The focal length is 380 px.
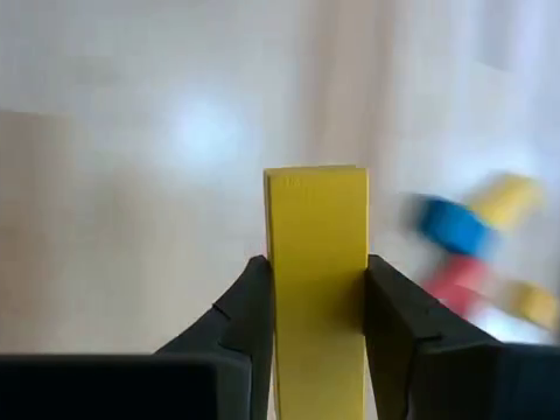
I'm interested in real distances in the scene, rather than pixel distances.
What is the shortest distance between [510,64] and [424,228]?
189 millimetres

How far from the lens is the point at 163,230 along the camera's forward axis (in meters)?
0.217

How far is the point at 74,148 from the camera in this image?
189 mm

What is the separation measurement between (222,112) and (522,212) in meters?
0.338

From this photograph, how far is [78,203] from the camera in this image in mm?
193

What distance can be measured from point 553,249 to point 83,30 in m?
0.502

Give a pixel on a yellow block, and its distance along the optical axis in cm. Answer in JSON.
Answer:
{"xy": [315, 252], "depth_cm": 9.3}

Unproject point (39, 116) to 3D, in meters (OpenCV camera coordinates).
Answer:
(-0.118, -0.046, 0.180)

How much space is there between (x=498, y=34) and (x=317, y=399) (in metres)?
0.371

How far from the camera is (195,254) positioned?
0.750ft

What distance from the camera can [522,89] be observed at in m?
0.370

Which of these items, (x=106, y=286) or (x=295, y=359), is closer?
(x=295, y=359)

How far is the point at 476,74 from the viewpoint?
0.335 metres

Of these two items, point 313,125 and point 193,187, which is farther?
point 313,125

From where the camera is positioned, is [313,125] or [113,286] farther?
[313,125]

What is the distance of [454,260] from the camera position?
0.333m

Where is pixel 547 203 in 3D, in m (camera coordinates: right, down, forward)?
(0.294, -0.007, 0.420)

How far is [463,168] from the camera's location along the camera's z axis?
34.3 centimetres
